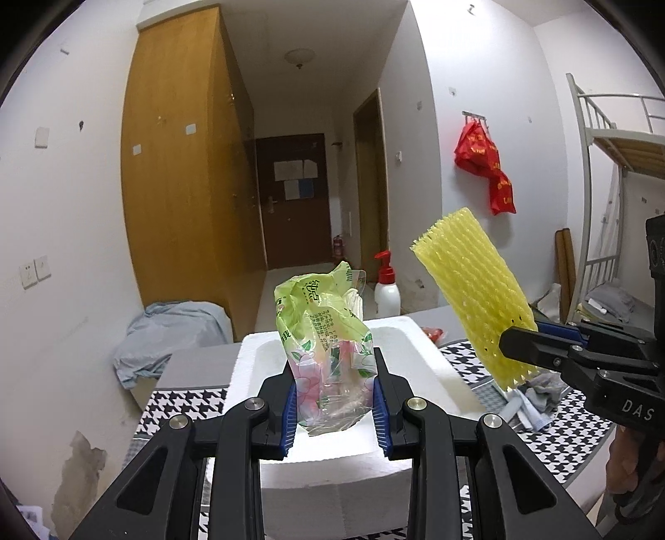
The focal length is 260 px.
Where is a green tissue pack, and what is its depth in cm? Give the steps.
Pixel: (326, 336)
Endpoints: (287, 358), (372, 339)
Size in the image = √((372 - 287)² + (358 - 339)²) = 87 px
Physical size ≈ 3.7 cm
Distance from the camera = focal length · physical size / size in the image = 260 · 3.7 / 87 = 11.1 cm
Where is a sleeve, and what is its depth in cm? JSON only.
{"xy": [474, 291], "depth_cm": 12.0}
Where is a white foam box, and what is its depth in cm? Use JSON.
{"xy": [419, 374], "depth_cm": 20.5}
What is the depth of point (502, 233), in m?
1.469
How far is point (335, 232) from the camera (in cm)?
394.2
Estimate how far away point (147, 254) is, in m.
1.197
